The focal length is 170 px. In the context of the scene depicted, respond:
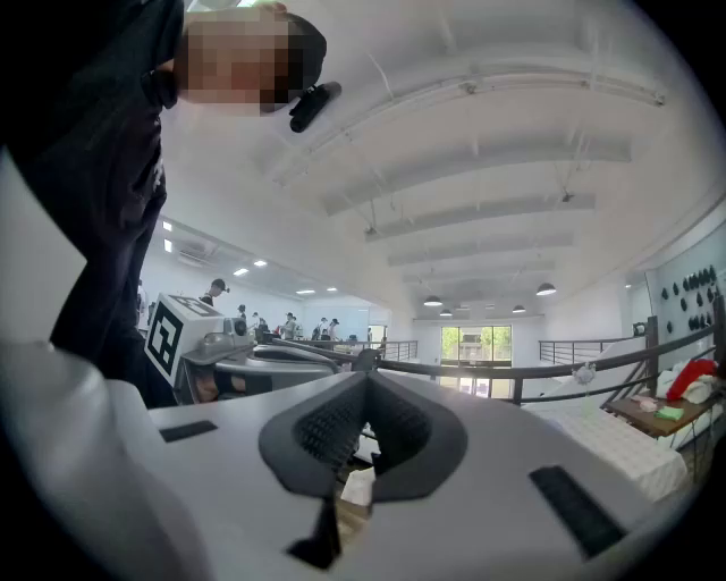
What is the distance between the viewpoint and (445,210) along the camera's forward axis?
10.921 feet

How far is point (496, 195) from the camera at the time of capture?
8.535 feet

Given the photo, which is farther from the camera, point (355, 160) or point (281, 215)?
point (281, 215)

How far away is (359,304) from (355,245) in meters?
2.416

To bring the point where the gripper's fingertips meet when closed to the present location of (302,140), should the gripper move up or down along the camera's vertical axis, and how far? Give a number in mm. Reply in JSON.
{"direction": "up", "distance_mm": 1969}

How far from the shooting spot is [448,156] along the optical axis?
6.653 ft

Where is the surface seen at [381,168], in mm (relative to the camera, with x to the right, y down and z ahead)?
(242, -1947, 2422)

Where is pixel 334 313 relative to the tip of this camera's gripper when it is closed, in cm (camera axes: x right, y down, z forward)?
(-116.6, 80.4, 602.1)

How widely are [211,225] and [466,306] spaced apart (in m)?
7.847

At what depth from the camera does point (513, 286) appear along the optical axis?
17.637 feet

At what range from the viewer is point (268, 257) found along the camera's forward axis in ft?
8.386

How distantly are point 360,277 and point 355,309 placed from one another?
74.03 inches

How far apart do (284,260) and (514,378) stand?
3.306 m

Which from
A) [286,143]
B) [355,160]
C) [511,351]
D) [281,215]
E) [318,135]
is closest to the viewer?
[286,143]

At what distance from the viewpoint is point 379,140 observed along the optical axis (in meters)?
1.921

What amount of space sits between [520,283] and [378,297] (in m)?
5.252

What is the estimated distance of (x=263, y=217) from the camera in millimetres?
2433

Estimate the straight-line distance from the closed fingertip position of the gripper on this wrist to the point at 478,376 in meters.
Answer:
1.372

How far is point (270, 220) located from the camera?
8.315ft

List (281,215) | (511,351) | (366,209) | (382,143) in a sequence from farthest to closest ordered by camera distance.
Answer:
(511,351) → (366,209) → (281,215) → (382,143)

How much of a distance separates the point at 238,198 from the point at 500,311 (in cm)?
845.5

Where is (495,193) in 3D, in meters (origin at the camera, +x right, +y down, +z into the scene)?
(2.429, -1.828, 2.559)

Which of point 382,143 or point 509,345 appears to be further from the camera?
point 509,345

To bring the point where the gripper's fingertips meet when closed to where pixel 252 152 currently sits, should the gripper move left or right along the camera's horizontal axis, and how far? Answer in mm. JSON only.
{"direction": "left", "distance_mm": 1712}

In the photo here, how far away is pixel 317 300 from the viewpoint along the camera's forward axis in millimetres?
6273

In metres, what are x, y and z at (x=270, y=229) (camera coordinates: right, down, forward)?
(-1.583, -0.996, 2.547)
